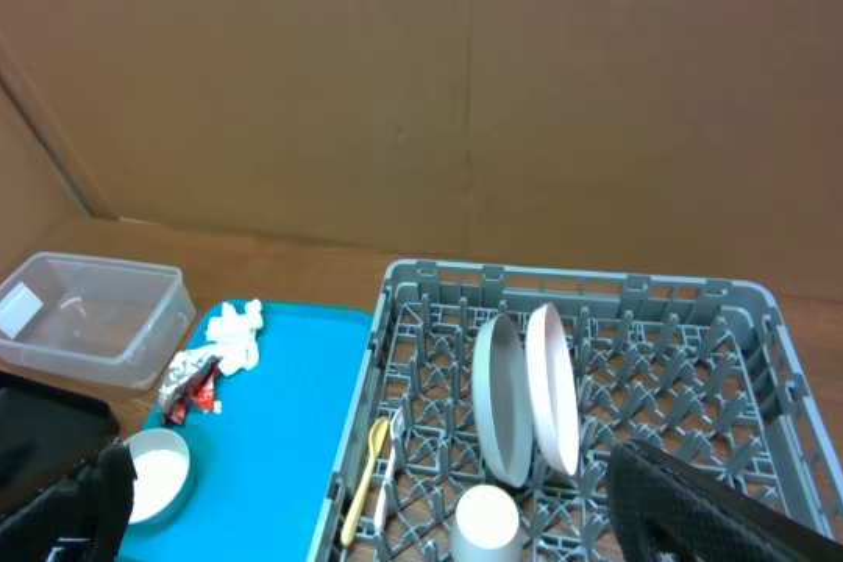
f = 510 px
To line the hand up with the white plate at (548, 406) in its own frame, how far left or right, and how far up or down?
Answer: 6.6 in to the right, 9.4 in down
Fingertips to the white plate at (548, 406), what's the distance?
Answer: roughly 16.9 in
